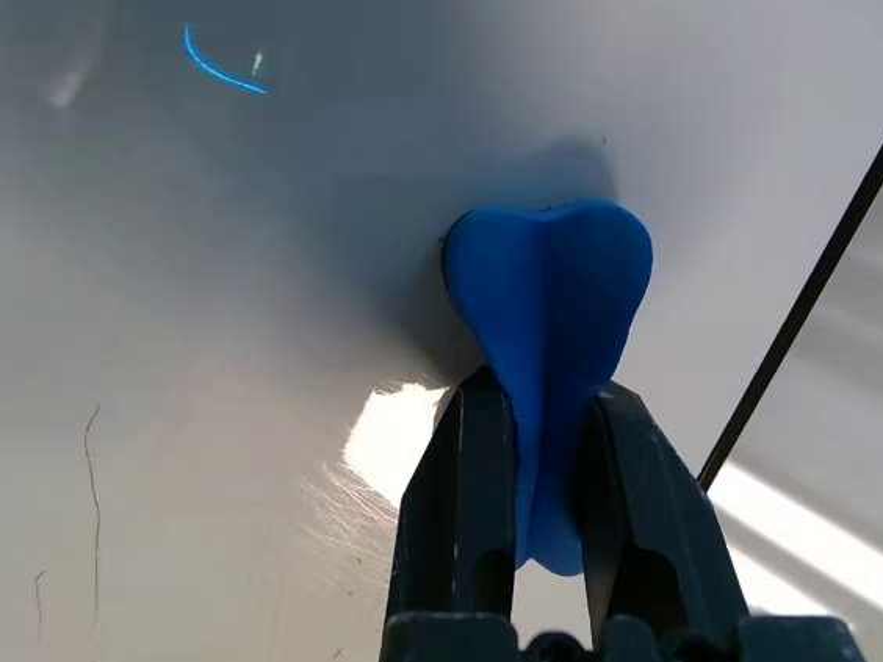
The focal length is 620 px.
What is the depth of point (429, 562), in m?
0.078
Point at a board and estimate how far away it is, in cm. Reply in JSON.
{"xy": [237, 285], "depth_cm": 11.0}
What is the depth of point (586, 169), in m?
0.123
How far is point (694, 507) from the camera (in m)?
0.087
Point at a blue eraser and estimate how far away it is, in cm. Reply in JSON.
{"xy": [548, 301], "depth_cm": 10.7}
